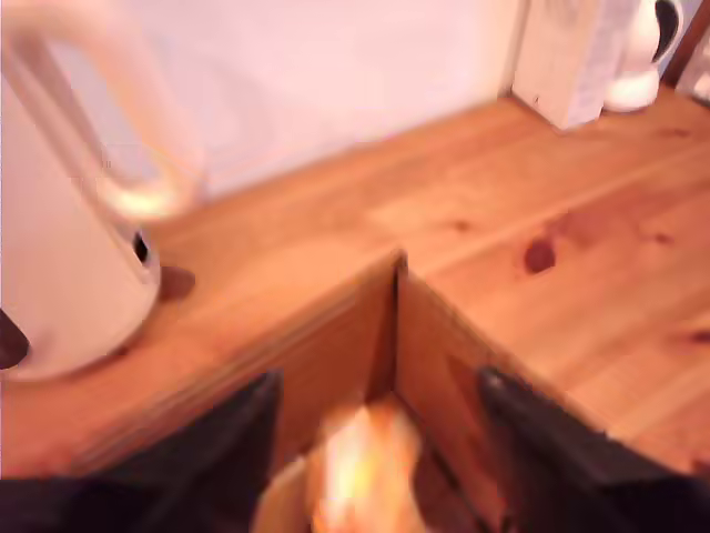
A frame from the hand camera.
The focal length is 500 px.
Operator: What's the distance to the footbag at 357,476 from the camera position? Measure in cm.
Robot: About 28.0 cm.
Operator: What's the distance to the white kettle at 68,255 from the camera position? Measure in cm.
Robot: About 30.6 cm.
Operator: What's the distance to point 690,54 from the camera position? Measure in cm.
Robot: About 55.5 cm.
Operator: What's the distance to point 32,331 from the camera position? Measure in cm.
Robot: About 32.1 cm.
Operator: What's the distance to point 607,325 from the camera position? Measure in cm.
Robot: About 38.6 cm.
